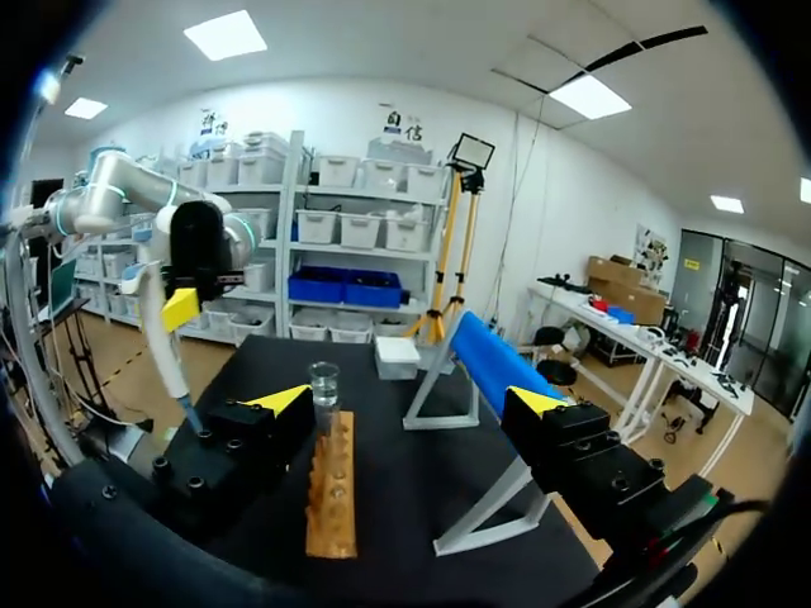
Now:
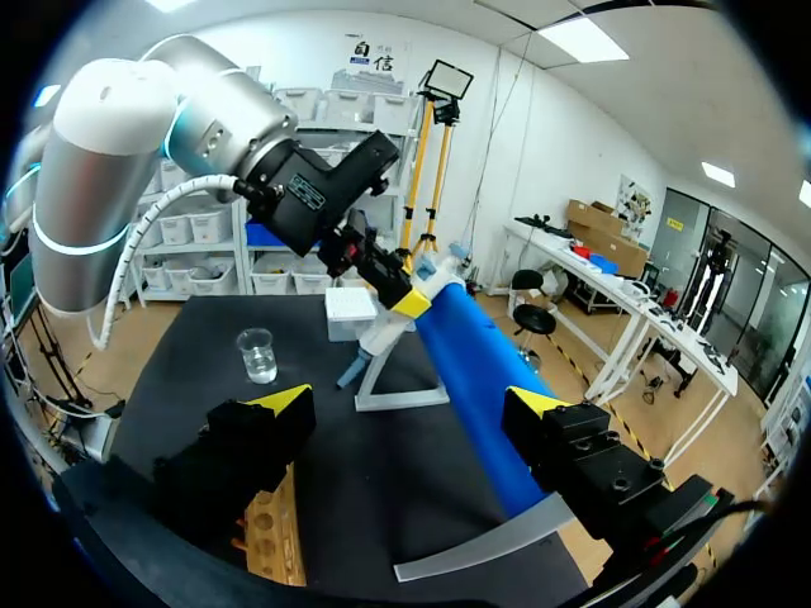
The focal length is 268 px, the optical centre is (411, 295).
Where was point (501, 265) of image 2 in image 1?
[525, 325]
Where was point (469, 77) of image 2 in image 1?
[491, 148]
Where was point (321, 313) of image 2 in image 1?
[369, 357]
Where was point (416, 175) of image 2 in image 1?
[446, 242]
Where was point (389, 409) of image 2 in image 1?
[431, 429]
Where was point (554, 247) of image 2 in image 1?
[574, 304]
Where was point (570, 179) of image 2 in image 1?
[588, 236]
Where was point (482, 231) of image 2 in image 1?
[507, 293]
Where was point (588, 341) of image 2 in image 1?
[609, 390]
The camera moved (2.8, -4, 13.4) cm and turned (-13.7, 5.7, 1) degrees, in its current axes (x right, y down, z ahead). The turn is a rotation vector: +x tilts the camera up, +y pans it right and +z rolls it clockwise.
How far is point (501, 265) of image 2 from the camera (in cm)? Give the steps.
Match in image 1: (525, 325)
Lens distortion: too large to triangulate
Depth by eye: about 277.4 cm
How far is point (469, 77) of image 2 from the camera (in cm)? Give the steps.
Match in image 1: (491, 148)
Lens distortion: too large to triangulate
Depth by eye: about 121.7 cm
